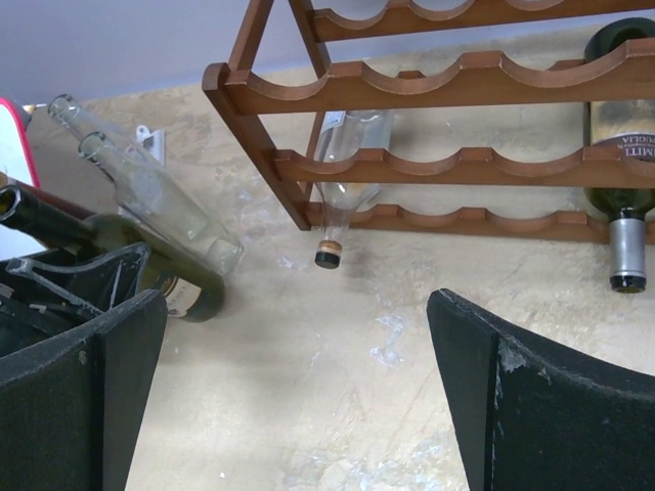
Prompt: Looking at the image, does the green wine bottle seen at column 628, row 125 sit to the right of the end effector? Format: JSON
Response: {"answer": true}

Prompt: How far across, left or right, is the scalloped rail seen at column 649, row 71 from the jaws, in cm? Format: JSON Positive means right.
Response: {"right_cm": 21.3}

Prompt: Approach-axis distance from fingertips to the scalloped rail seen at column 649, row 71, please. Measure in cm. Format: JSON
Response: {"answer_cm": 17.1}

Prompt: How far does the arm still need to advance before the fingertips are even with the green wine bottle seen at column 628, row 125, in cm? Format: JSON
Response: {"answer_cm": 28.3}

